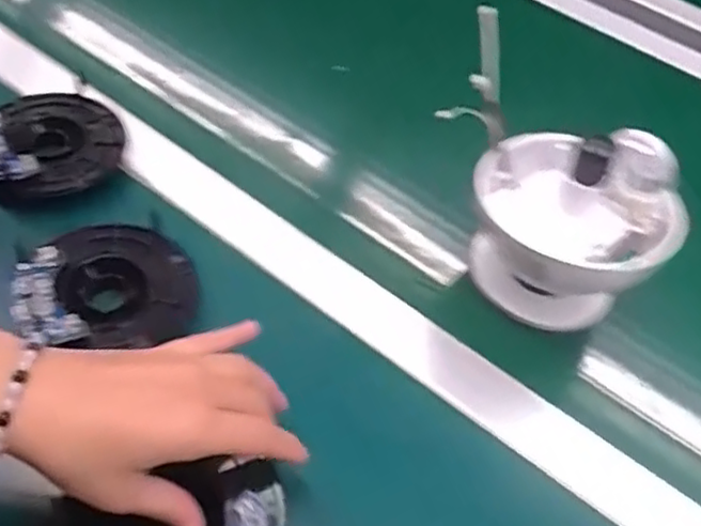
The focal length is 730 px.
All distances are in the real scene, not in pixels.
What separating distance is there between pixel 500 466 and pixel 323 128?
100.3cm

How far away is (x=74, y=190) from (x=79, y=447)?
9.01 inches

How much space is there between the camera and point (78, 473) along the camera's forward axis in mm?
291

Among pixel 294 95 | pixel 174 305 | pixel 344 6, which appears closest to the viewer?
pixel 174 305

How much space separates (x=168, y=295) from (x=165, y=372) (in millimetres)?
118

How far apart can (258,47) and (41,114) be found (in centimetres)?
68.1

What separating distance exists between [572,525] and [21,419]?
0.281 meters

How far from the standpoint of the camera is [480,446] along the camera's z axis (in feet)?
1.367

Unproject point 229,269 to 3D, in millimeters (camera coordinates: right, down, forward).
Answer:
(-79, 5, 471)

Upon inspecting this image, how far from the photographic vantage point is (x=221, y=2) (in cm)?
102.3

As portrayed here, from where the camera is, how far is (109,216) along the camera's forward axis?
45.8cm

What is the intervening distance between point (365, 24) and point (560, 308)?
0.763m

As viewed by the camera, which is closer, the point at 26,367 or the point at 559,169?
the point at 26,367

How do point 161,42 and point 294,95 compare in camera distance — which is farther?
point 294,95

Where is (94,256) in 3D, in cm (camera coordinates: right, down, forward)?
(-15.4, -0.4, 43.5)

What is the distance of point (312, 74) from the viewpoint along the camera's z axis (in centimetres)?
121.9

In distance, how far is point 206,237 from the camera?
18.91 inches

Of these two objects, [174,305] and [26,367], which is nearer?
[26,367]

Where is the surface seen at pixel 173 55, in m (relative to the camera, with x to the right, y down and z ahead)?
(-0.266, -0.313, 1.092)

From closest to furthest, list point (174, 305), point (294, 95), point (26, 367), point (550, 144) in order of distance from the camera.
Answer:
point (26, 367) → point (174, 305) → point (550, 144) → point (294, 95)

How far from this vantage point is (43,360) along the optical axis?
29.1 centimetres

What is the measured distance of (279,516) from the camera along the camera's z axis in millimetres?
345

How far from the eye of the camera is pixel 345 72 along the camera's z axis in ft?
4.081
